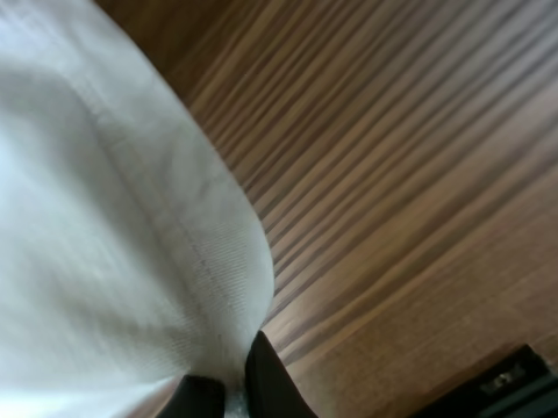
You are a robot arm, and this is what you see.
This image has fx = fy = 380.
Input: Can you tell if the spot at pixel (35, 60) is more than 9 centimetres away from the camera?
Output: yes
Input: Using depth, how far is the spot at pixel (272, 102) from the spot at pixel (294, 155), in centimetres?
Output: approx. 2.5 centimetres
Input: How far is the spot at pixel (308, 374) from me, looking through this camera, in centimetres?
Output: approx. 23.4 centimetres
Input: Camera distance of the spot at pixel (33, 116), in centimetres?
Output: approx. 13.8 centimetres
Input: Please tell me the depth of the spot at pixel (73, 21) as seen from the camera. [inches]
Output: approx. 5.3 inches
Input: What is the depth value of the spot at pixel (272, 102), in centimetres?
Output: approx. 16.1 centimetres
